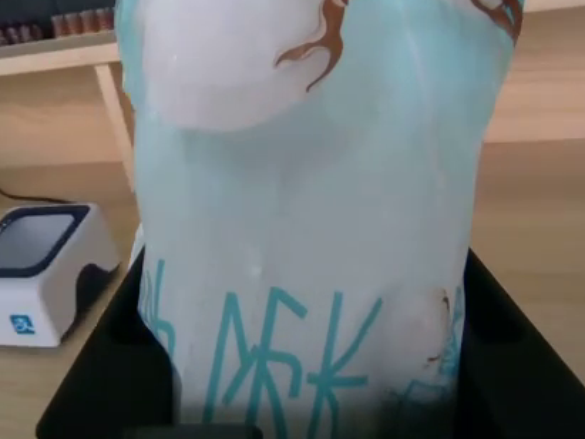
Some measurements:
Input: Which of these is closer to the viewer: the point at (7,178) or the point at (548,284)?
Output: the point at (548,284)
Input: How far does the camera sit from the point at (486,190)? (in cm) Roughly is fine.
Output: 47 cm
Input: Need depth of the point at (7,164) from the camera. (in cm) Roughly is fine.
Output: 71 cm
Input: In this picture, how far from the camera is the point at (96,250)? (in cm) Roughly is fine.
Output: 39 cm
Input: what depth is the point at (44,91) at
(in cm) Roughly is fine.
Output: 63 cm
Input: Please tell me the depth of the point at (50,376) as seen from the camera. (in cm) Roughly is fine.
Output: 33 cm
